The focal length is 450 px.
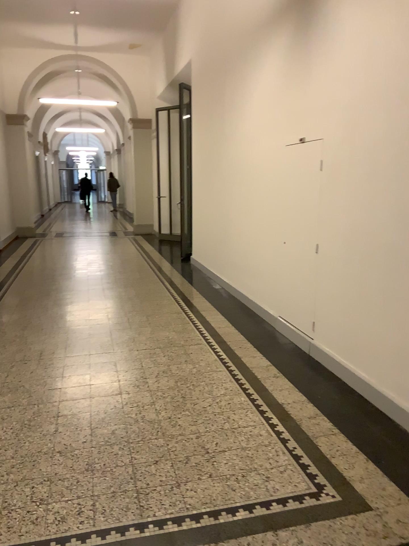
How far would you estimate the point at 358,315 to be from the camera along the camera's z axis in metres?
3.13

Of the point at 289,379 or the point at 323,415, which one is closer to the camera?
the point at 323,415

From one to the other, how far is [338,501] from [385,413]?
0.91 meters

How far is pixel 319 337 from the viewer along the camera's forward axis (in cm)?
370

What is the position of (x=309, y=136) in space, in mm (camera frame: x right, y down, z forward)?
(836, -1088, 3662)

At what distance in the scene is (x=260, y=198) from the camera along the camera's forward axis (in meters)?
4.82

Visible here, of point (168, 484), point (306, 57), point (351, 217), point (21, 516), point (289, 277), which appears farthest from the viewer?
point (289, 277)

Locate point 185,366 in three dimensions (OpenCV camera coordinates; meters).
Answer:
(-0.16, 0.75, 3.55)

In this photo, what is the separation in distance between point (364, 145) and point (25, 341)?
10.5ft

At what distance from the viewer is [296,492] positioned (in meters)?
2.12

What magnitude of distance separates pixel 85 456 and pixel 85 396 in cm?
69

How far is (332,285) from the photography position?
3.45 meters

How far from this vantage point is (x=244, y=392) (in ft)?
10.3

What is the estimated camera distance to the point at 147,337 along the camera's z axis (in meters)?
4.20

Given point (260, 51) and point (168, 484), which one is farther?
point (260, 51)

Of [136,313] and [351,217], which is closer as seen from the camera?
[351,217]

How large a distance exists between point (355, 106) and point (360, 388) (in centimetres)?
190

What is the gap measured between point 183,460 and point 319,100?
2739mm

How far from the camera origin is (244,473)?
88.9 inches

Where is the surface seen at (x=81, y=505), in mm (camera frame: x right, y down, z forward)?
(-557, 1047, 2031)

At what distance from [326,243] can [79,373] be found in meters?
2.13

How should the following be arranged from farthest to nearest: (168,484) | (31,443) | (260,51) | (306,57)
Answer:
1. (260,51)
2. (306,57)
3. (31,443)
4. (168,484)

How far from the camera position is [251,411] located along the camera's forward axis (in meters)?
2.86
